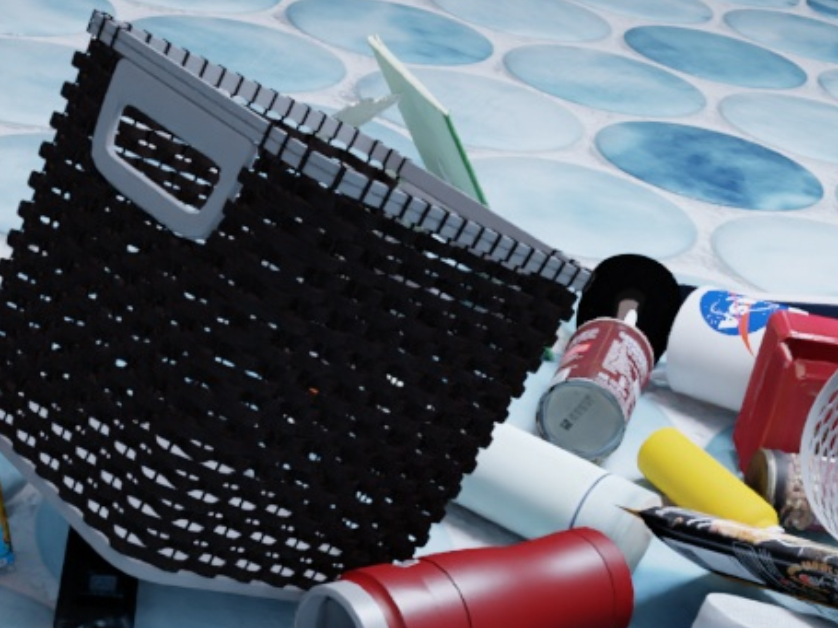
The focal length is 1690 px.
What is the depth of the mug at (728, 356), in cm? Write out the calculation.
Endpoints: (738, 292), (692, 398)
Physical size ≈ 9.5 cm
Size in the image = √((738 - 692)² + (398 - 292)²) = 116 px
Depth = focal length × physical size / size in the image = 1690 × 9.5 / 116 = 138.4 cm
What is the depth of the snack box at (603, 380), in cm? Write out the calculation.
Endpoints: (626, 320), (566, 451)
Physical size ≈ 11.1 cm
Size in the image = √((626 - 566)² + (451 - 320)²) = 144 px
Depth = focal length × physical size / size in the image = 1690 × 11.1 / 144 = 130.3 cm
